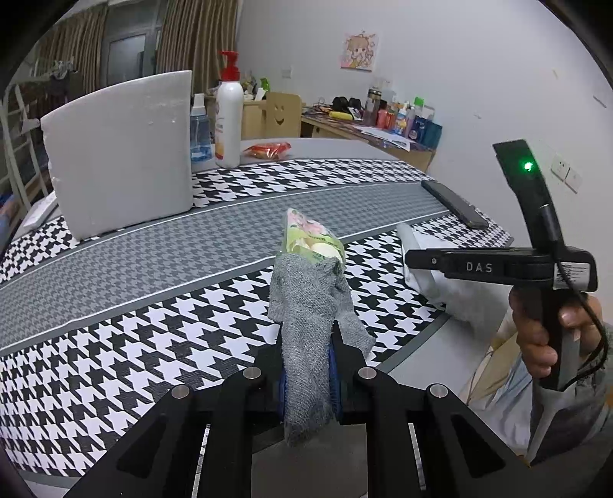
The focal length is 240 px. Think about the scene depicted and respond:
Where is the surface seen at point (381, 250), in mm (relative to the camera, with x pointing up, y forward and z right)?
(17, 244, 78)

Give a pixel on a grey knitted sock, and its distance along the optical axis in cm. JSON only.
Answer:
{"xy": [310, 318], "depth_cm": 10.1}

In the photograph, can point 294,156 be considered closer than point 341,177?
No

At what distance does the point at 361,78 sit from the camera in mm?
1176

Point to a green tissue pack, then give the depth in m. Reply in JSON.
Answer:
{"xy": [308, 239], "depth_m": 0.187}

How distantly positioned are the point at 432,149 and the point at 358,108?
533 millimetres

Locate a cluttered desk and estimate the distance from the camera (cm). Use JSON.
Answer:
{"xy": [383, 126], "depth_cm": 107.4}

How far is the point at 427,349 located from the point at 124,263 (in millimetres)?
276

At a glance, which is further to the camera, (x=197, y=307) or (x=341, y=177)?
(x=341, y=177)

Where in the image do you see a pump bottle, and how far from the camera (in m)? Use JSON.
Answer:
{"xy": [229, 115], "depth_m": 0.285}

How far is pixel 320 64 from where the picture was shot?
4.485ft

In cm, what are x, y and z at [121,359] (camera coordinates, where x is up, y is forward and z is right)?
(-6.3, 11.4, -12.7)

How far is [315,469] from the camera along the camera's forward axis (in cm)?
9.3

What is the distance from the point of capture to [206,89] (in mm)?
2516

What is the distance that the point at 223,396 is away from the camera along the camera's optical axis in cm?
6.3

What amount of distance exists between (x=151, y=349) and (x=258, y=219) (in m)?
0.17

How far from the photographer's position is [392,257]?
0.24 metres

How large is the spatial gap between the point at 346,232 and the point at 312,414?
0.21m

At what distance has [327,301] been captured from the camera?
4.34 inches

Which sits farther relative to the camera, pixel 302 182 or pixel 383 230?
pixel 302 182

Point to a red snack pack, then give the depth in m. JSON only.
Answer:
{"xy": [267, 149], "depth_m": 0.386}

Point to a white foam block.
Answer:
(119,149)

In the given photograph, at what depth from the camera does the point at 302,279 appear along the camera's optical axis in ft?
0.37
